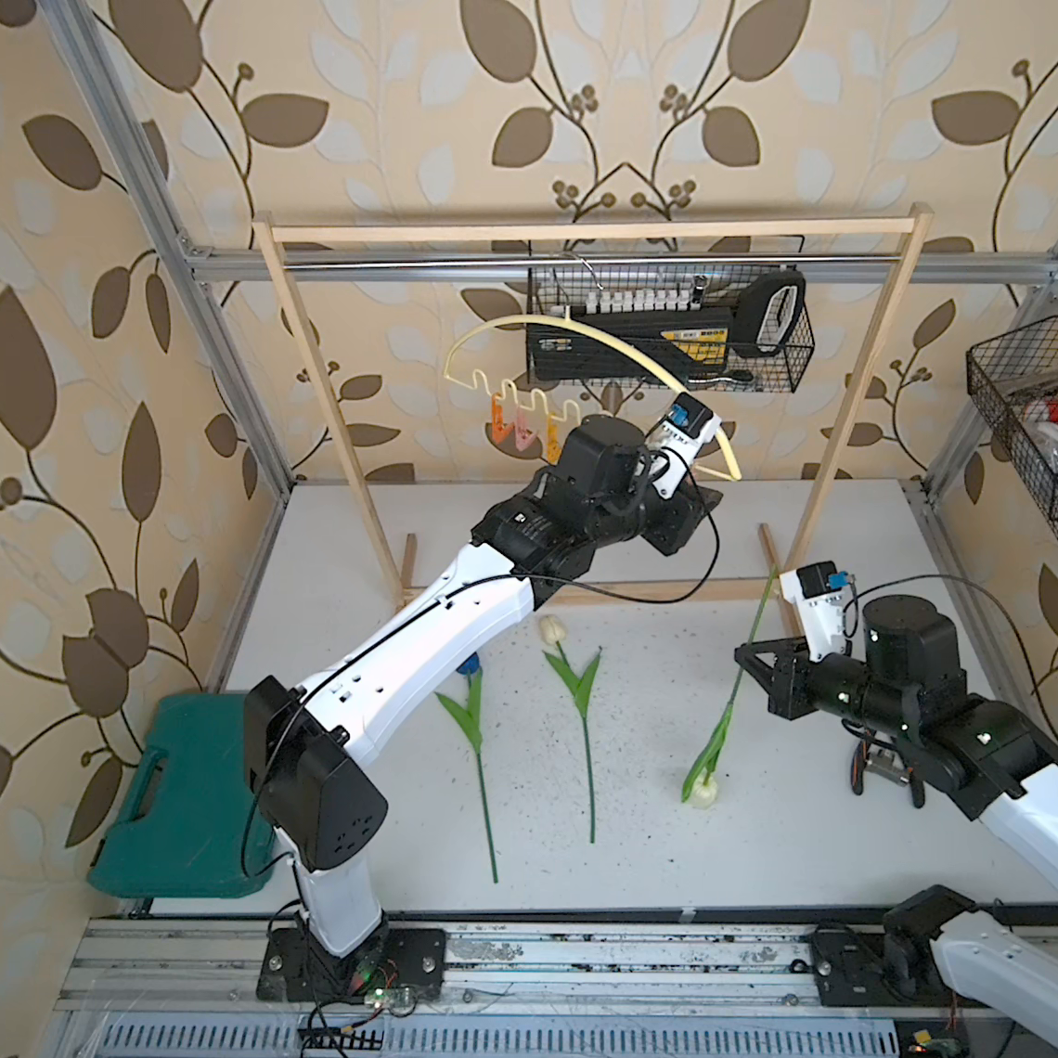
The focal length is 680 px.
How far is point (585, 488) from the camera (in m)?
0.554
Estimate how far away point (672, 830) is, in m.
0.855
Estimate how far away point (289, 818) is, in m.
0.481
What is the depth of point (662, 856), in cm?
83.1
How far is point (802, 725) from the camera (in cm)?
65.7
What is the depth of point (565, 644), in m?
1.020
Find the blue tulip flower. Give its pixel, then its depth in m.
(471, 718), 0.933 m
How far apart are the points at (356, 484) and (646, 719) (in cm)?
49.3
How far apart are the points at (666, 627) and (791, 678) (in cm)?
41.6
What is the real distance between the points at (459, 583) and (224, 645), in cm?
74.7
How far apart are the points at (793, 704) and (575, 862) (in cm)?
36.7
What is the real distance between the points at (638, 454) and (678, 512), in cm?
10.3
